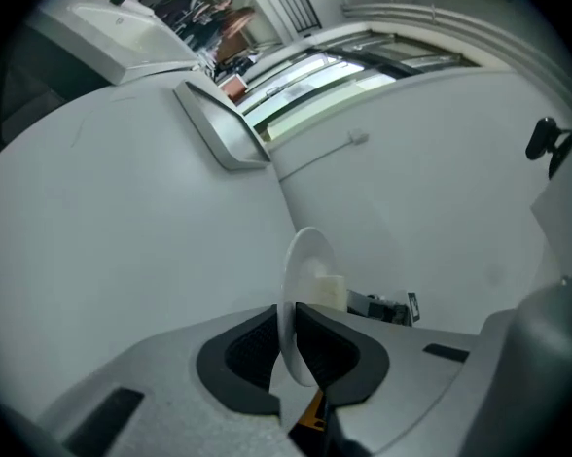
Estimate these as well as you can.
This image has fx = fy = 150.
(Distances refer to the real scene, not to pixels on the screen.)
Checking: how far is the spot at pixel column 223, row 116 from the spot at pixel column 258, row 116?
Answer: 200.7 centimeters.
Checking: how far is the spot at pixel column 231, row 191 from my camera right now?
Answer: 29.3 centimeters.
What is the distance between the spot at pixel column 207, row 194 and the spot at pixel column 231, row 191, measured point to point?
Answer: 7.3 centimeters.
